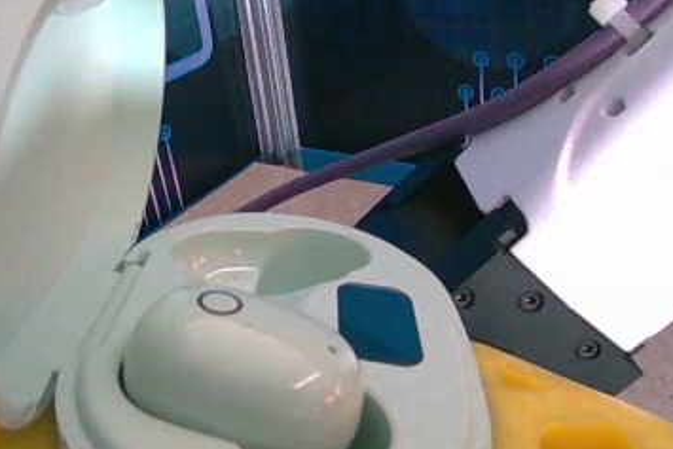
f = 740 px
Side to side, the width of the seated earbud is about 0.5 inches.
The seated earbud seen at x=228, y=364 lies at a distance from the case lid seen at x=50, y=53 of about 1.5 inches.
